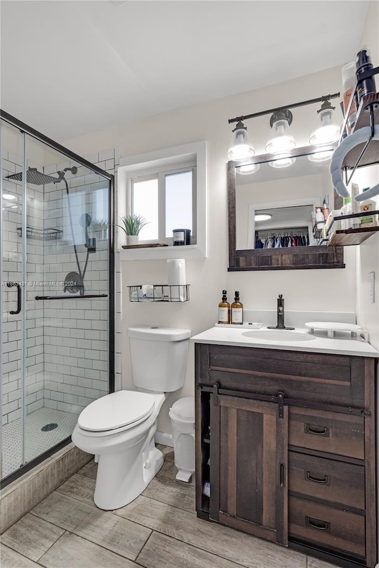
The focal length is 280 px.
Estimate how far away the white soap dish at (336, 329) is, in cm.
144.8
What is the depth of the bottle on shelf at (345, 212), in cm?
119.3
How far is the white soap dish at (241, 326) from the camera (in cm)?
177.1
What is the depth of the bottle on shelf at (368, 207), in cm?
111.9
